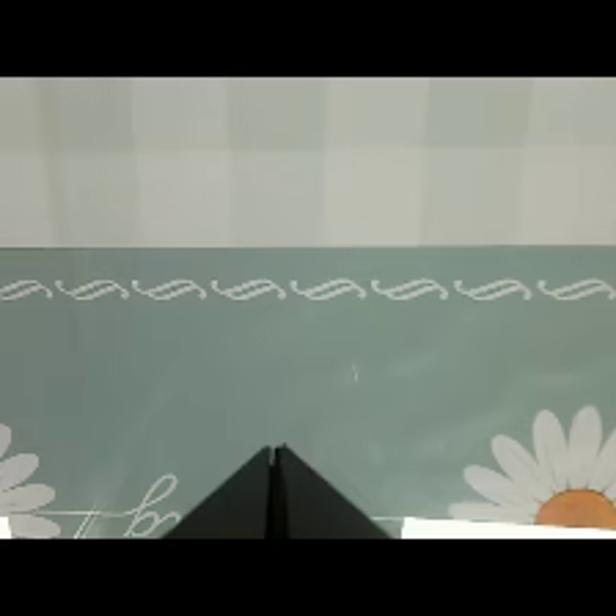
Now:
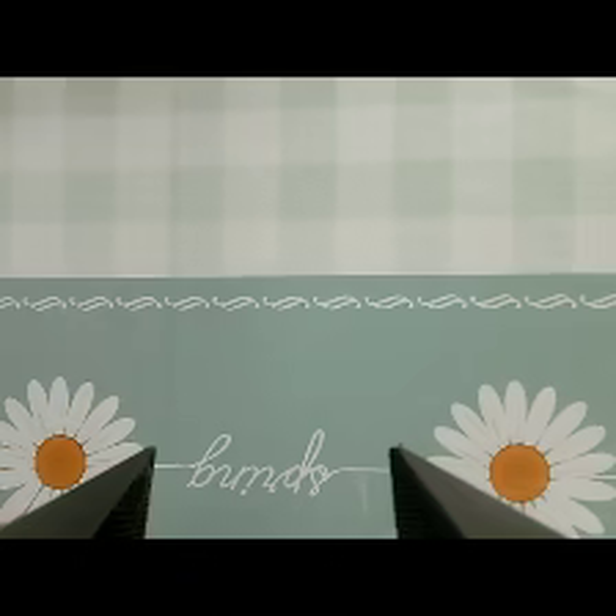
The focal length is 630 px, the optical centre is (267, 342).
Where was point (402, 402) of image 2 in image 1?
[421, 434]
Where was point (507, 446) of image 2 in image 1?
[565, 491]
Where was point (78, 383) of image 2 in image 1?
out of view
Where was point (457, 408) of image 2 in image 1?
[500, 442]
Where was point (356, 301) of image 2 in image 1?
[357, 287]
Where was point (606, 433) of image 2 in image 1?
out of view
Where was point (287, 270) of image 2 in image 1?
[247, 239]
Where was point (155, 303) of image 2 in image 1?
[42, 290]
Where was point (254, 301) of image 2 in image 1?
[197, 287]
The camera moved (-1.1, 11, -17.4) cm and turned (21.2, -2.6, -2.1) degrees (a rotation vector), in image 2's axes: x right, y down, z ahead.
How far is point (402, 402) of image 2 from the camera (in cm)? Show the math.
Match in image 1: (421, 434)
Lens distortion: small
Without the rotation = (421, 434) rotated by (-21.2, 2.6, 2.1) degrees = (467, 709)
Shift in y = 709 - 402 = 307 px
Pixels from centre = 709 - 342 = 367 px
Depth = (focal length * move down - pixels from centre * move ahead) / shift = (630 * 11 - 367 * (-17.4)) / 307 = (6930 - (-6385.8)) / 307 = 13315.8 / 307 = 43.4 cm
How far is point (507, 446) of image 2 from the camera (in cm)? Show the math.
Match in image 1: (565, 491)
Lens distortion: small
Without the rotation = (565, 491) rotated by (-21.2, 2.6, 2.1) degrees = (650, 799)
Shift in y = 799 - 446 = 353 px
Pixels from centre = 799 - 342 = 457 px
Depth = (focal length * move down - pixels from centre * move ahead) / shift = (630 * 11 - 457 * (-17.4)) / 353 = (6930 - (-7951.8)) / 353 = 14881.8 / 353 = 42.2 cm
